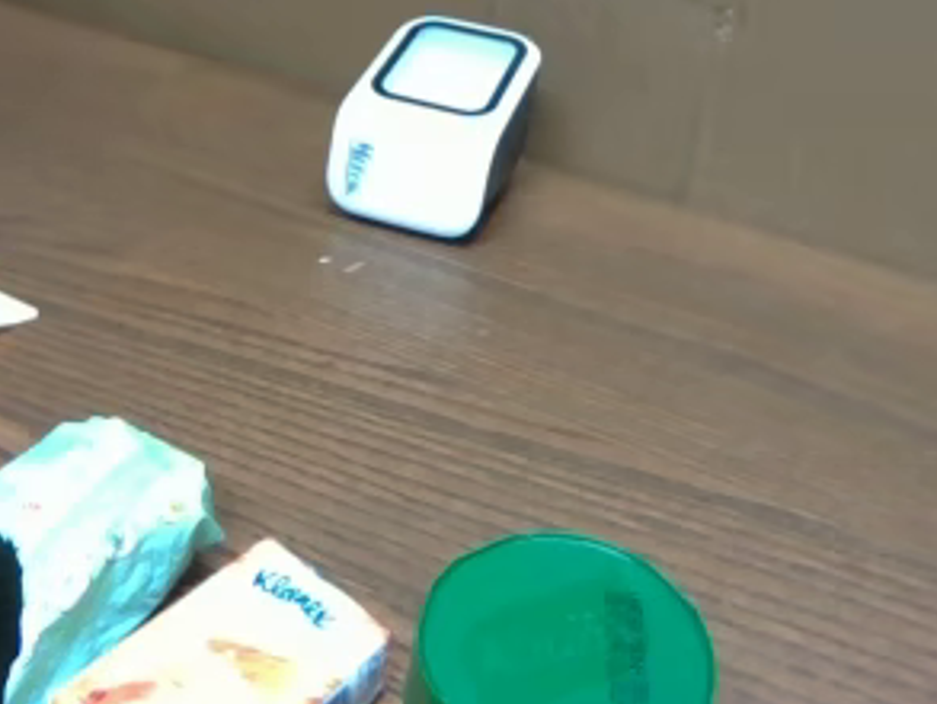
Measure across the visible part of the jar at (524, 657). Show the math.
True span: about 6.4 cm
Endpoints: (414, 657), (714, 657)
Span in the image = 714 - 414 = 300 px
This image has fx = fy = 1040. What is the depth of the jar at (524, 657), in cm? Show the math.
Depth = focal length * true span / span in the image = 1040 * 6.4 / 300 = 22.2 cm
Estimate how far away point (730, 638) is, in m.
0.335
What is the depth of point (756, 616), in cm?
34.6
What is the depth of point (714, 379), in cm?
47.3
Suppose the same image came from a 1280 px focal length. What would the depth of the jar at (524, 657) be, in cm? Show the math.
Depth = focal length * true span / span in the image = 1280 * 6.4 / 300 = 27.3 cm
